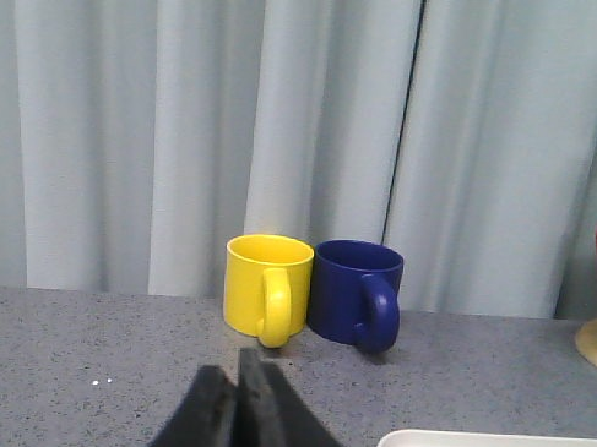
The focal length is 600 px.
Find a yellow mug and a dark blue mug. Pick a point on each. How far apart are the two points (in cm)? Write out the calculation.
Yellow mug: at (267, 266), depth: about 57.1 cm
Dark blue mug: at (354, 281), depth: about 57.2 cm
Difference in the image plane: about 8.4 cm
Depth difference = 57.2 - 57.1 = 0.1 cm
Total distance = sqrt(difference in the image plane^2 + depth difference^2) = sqrt(8.4^2 + 0.1^2) = 8.4 cm
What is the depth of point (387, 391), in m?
0.523
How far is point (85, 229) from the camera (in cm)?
66.5
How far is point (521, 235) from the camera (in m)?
0.656
